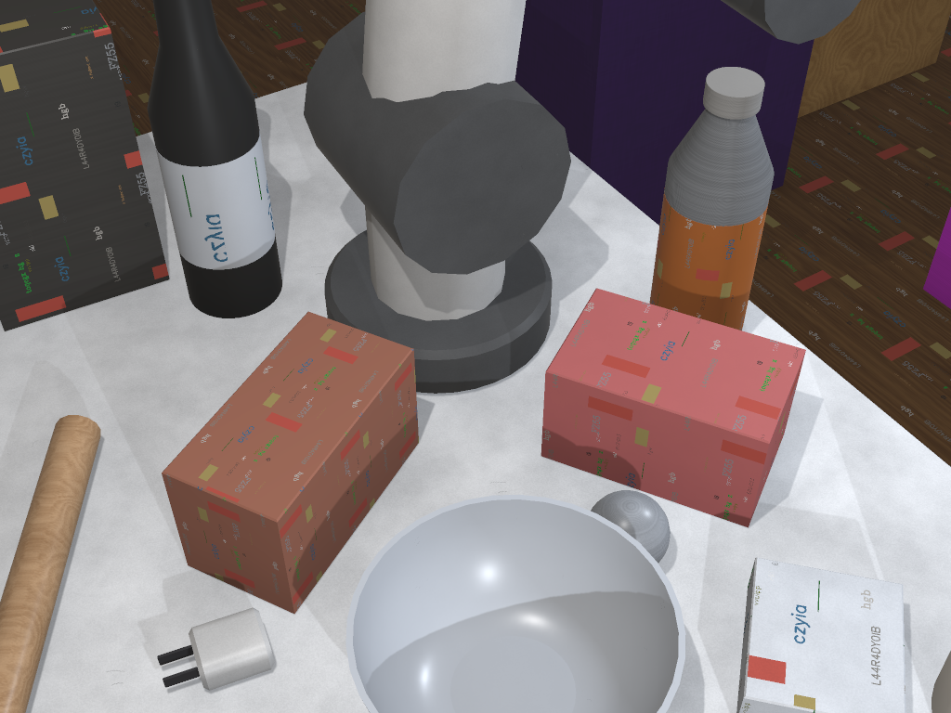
Input: Estimate depth: the box at (670, 404).
A. 0.367m
B. 0.604m
C. 0.223m
Output: B
Input: Tell me the distance from the camera to the charger at (224, 651).
A. 0.333m
B. 0.557m
Output: B
Input: Which one's further back, point (371, 239) or point (161, 193)?
A. point (161, 193)
B. point (371, 239)
Output: A
Input: Distance of point (166, 184) from the lens?
A. 1.258m
B. 0.696m
C. 0.213m
D. 0.385m
Output: B
